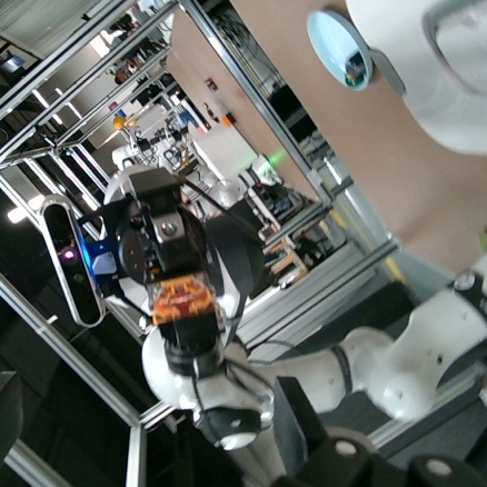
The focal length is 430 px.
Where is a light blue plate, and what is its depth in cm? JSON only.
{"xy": [338, 43], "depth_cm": 85.6}
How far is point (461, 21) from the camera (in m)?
0.349
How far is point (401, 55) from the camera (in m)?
0.445
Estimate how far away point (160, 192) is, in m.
0.356
